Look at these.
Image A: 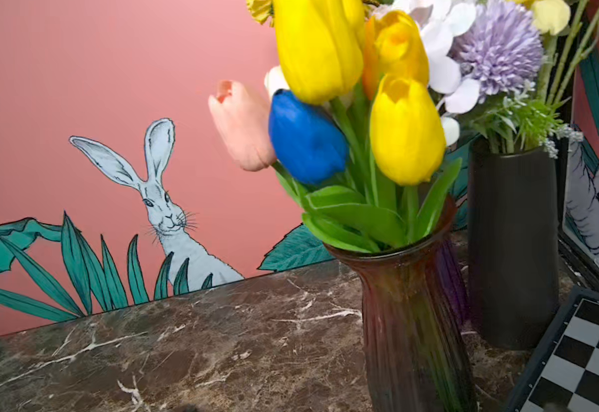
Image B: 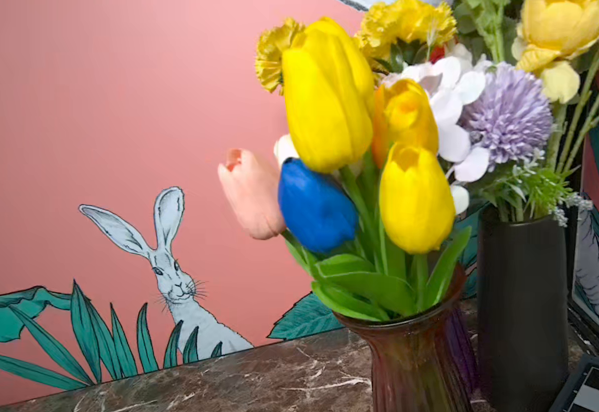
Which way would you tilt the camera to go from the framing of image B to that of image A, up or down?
down
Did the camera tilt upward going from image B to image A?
no
